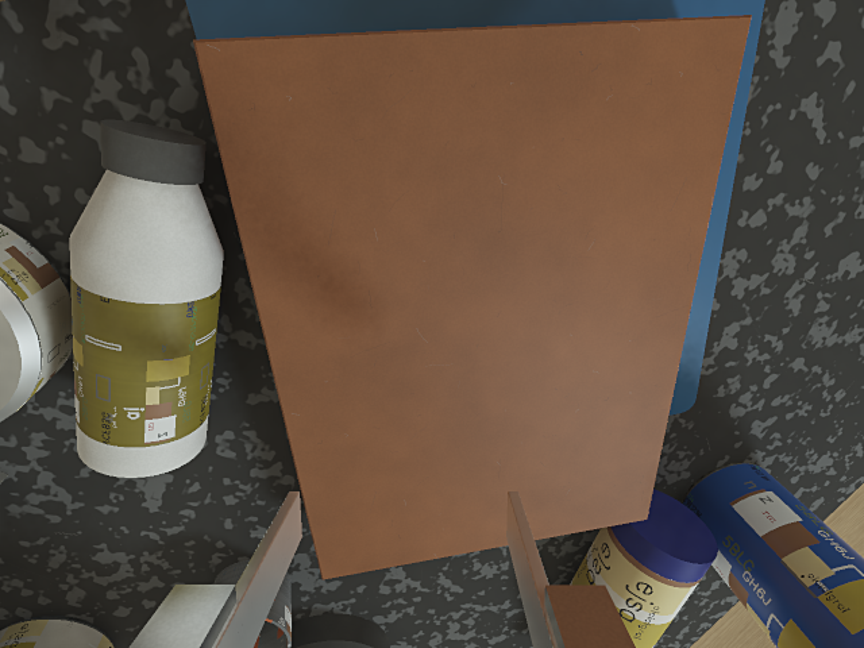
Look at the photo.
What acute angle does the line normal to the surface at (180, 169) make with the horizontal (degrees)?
About 44 degrees.
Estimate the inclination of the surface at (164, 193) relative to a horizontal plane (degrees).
About 36 degrees.
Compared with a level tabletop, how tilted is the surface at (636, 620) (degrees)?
About 25 degrees.
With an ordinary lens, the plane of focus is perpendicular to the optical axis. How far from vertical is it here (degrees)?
About 62 degrees.
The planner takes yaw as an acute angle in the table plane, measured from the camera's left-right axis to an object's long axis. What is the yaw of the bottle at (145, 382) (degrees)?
About 75 degrees.
